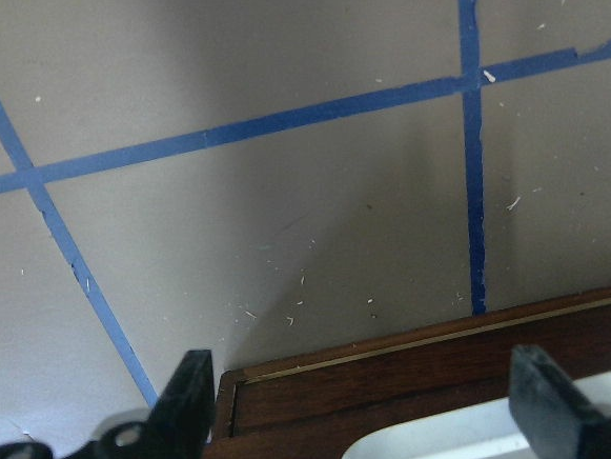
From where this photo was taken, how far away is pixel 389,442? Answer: 0.19 m
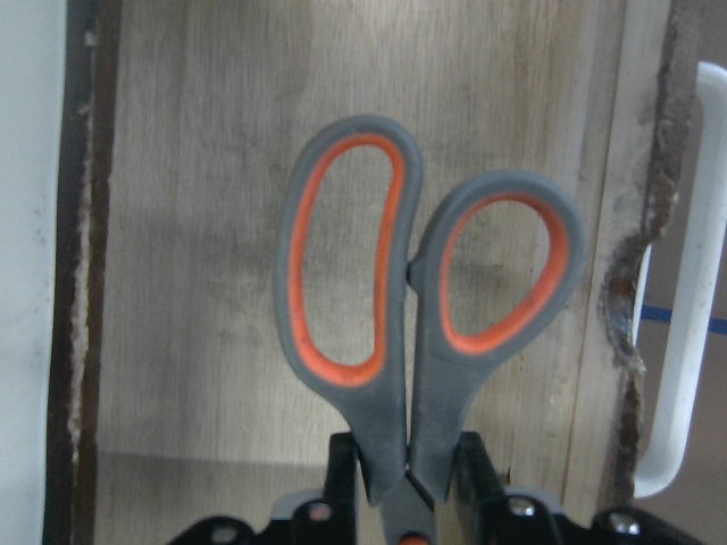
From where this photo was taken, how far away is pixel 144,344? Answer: 0.23 m
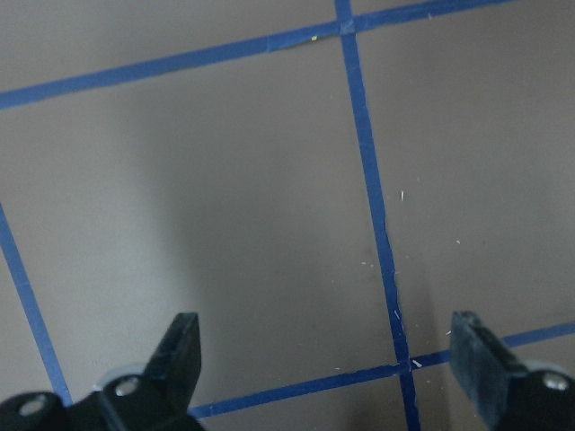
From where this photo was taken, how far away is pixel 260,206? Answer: 0.27 m
